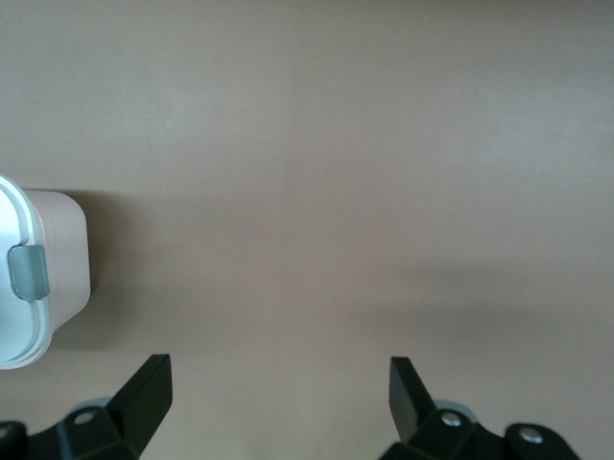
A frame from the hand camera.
Please say distance from gripper finger tip until the lid near column 24, row 282. I need it in metres. Leave out the unit.
0.409

